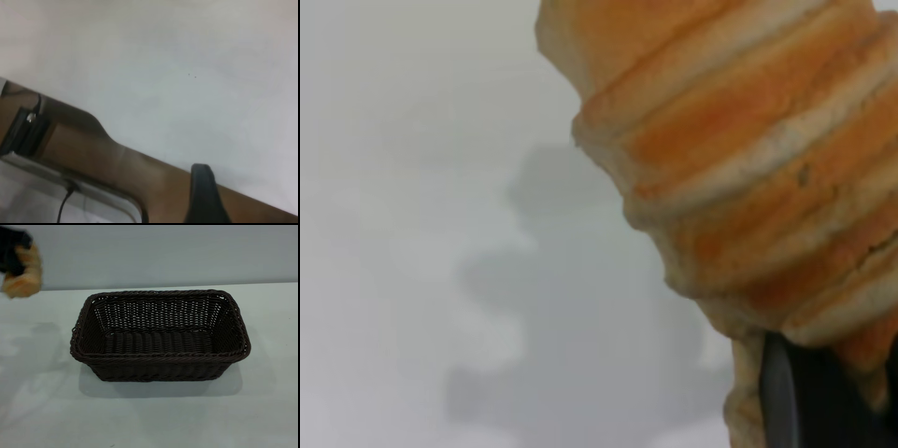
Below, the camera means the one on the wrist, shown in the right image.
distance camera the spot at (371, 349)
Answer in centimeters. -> Approximately 30.6 centimeters
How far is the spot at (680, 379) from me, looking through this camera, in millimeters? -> Approximately 316 millimeters
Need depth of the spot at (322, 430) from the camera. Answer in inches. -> Approximately 11.8 inches
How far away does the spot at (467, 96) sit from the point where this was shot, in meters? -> Approximately 0.330 meters
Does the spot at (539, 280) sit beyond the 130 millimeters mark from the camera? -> Yes
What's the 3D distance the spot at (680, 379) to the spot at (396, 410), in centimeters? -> Approximately 15.2 centimeters
